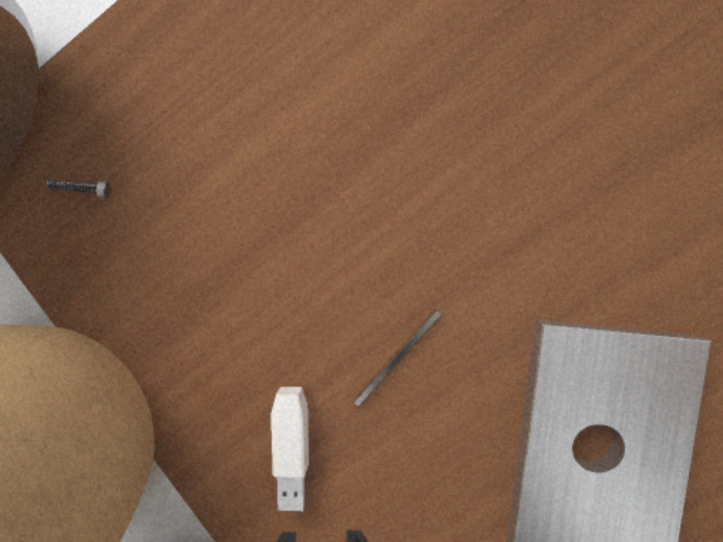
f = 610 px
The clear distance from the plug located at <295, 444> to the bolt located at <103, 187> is 3.2in.
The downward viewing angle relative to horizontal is 84°.
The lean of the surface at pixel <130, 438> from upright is 8°.
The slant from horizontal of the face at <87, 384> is 84°.
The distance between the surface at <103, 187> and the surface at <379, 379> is 4.2in.
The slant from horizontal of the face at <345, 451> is 0°.
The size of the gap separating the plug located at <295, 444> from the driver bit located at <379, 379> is 0.6in.
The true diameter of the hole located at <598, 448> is 0.6in.
